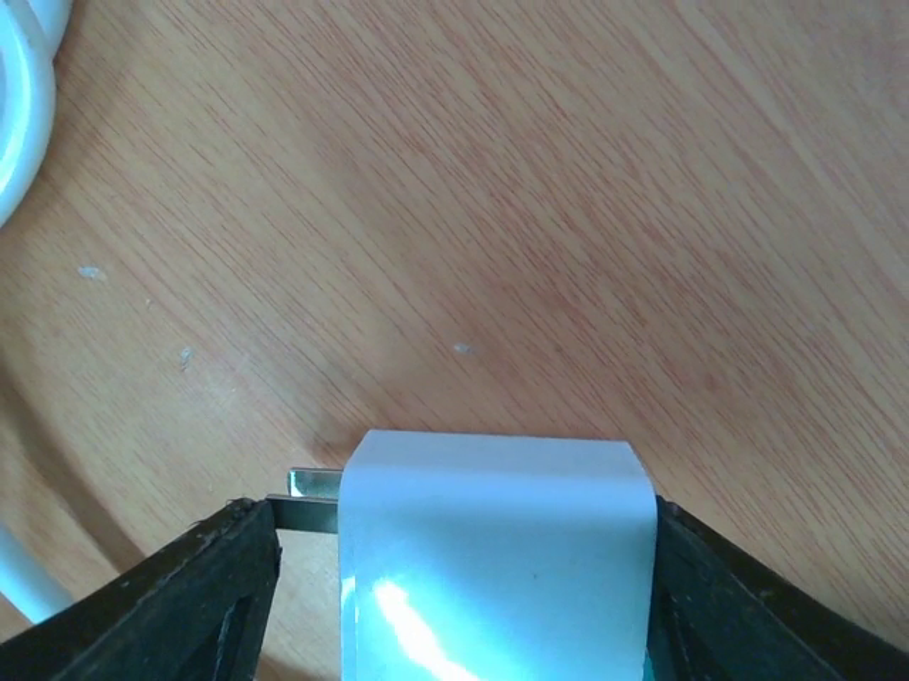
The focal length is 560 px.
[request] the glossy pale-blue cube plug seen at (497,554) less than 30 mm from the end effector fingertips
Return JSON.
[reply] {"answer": true}
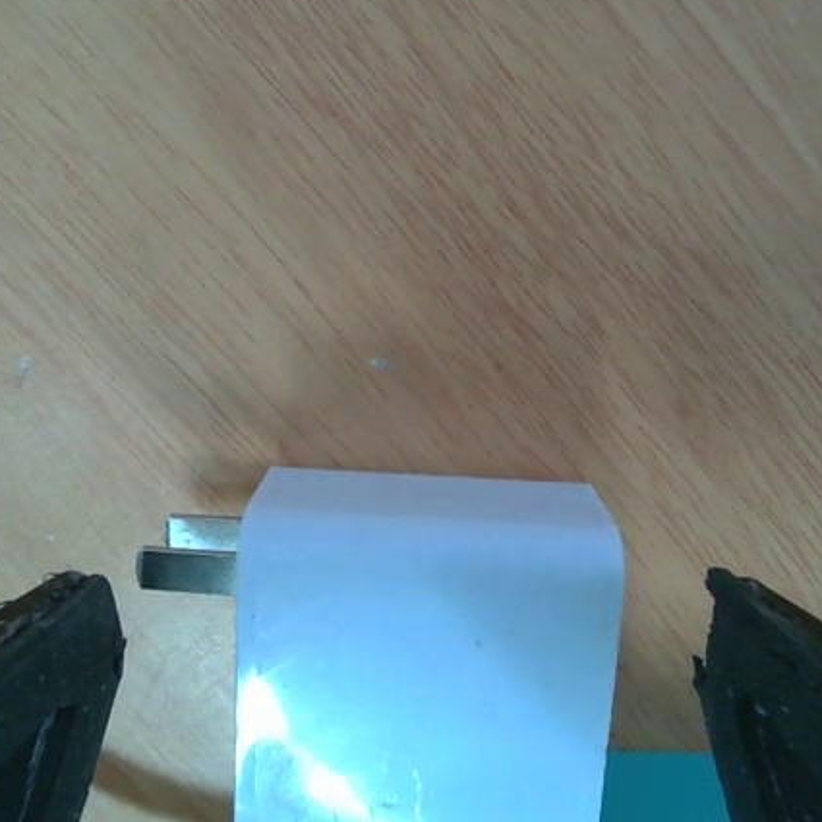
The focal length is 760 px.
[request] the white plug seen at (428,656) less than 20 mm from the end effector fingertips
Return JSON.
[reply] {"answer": true}
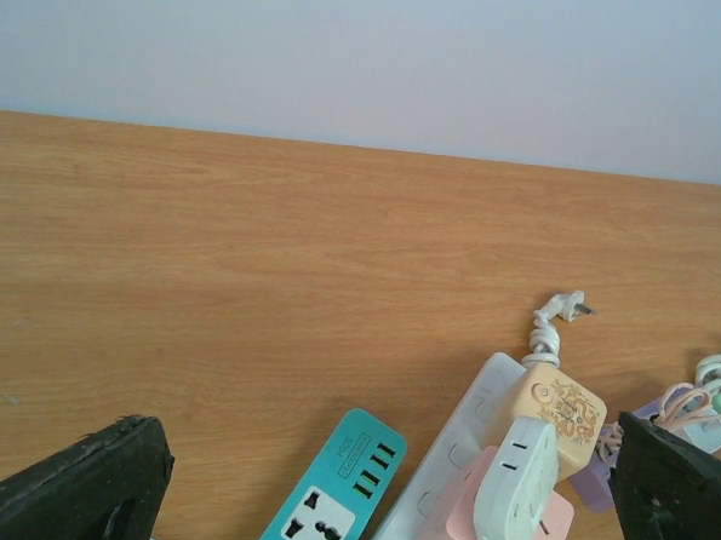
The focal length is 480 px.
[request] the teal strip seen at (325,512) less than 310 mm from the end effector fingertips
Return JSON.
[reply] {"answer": true}
